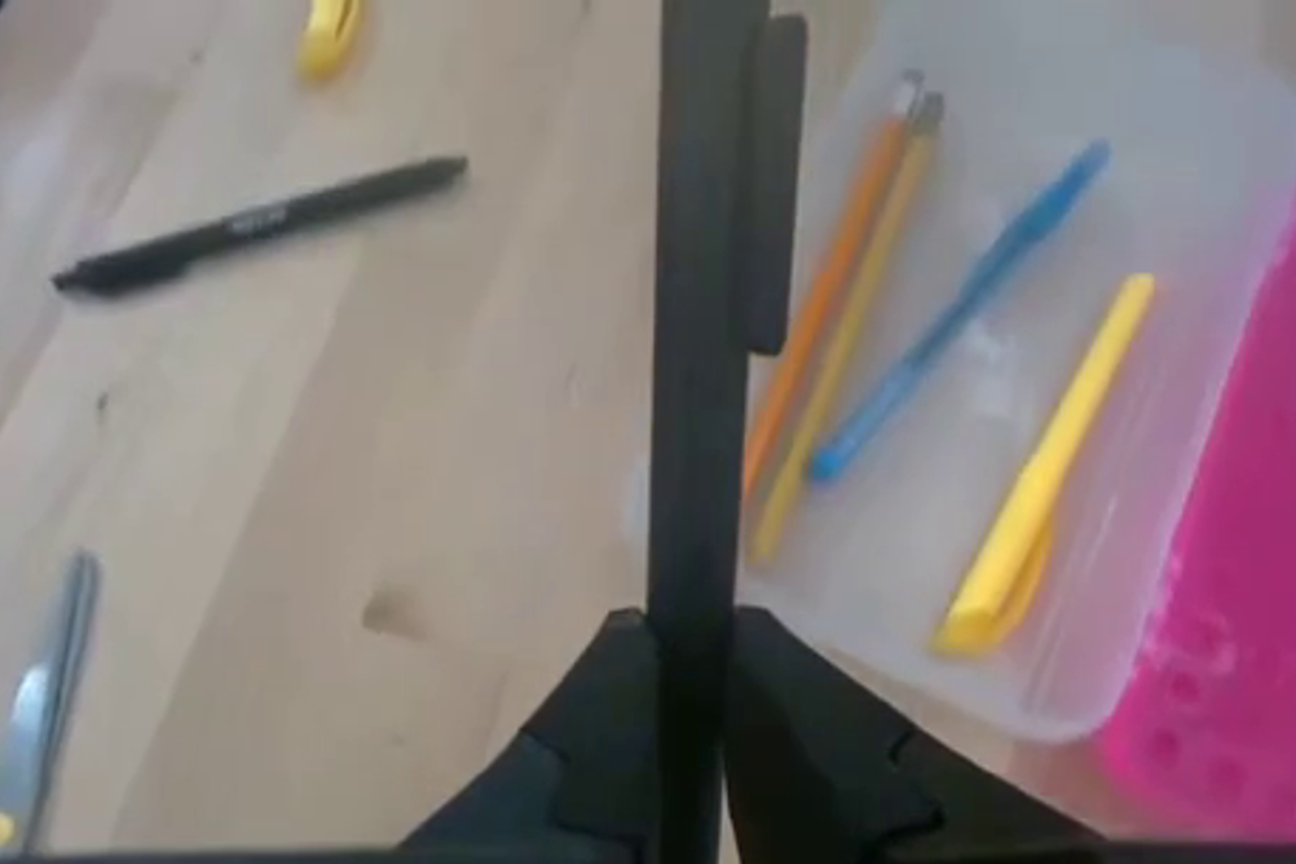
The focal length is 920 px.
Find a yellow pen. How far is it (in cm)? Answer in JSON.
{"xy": [996, 592], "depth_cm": 25.3}
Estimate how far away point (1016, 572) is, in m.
0.26
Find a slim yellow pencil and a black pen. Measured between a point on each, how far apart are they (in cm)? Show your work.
Slim yellow pencil: at (913, 166), depth ≈ 31.3 cm
Black pen: at (143, 265), depth ≈ 31.8 cm
Gap in the image plane ≈ 26.8 cm
Depth gap = 31.8 - 31.3 = 0.5 cm
Total distance = √(gap in the image plane² + depth gap²) = √(26.8² + 0.5²) = 26.8 cm
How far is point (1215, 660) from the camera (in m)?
0.26
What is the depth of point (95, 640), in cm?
27.6
